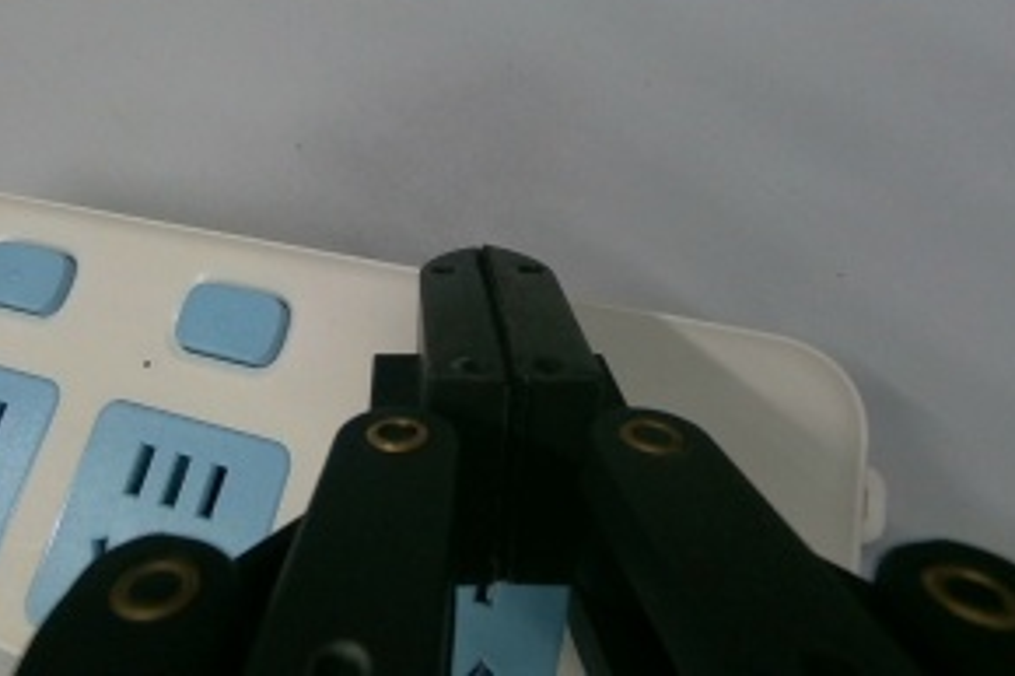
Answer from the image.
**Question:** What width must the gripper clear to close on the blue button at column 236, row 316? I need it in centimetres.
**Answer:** about 1.2 centimetres

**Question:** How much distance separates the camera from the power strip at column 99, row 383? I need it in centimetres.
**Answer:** about 12.3 centimetres

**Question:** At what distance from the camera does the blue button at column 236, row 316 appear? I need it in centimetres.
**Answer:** about 12.2 centimetres

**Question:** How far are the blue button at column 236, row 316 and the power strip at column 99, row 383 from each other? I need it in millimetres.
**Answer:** about 25 millimetres

